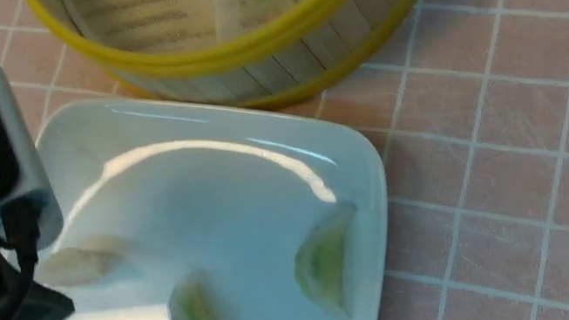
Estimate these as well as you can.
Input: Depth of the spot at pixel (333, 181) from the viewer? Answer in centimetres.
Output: 44.7 centimetres
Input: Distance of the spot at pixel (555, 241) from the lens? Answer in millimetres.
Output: 397 millimetres
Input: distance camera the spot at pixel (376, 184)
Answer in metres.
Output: 0.421 metres
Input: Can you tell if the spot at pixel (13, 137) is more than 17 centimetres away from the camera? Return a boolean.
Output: True
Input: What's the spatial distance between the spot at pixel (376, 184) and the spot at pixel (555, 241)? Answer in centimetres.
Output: 9.9 centimetres
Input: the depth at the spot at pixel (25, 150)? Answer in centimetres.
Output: 33.8 centimetres
